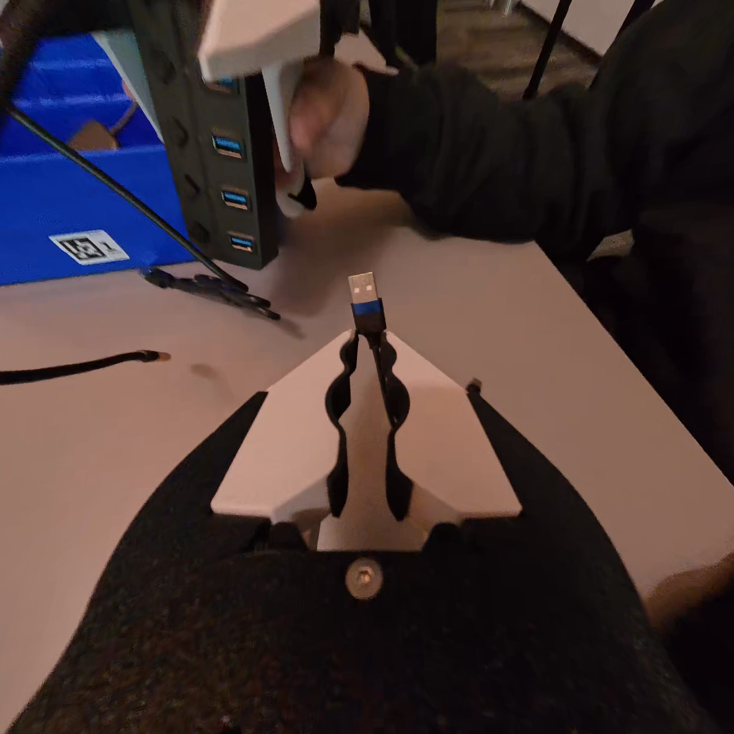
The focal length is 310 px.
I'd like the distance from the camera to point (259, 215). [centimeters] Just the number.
15.7
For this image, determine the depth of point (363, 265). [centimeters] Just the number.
29.4
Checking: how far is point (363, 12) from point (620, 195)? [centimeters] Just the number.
165.6
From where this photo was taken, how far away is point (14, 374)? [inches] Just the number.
8.7
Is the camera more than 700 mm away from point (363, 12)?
Yes.
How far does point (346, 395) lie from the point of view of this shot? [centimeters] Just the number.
11.0
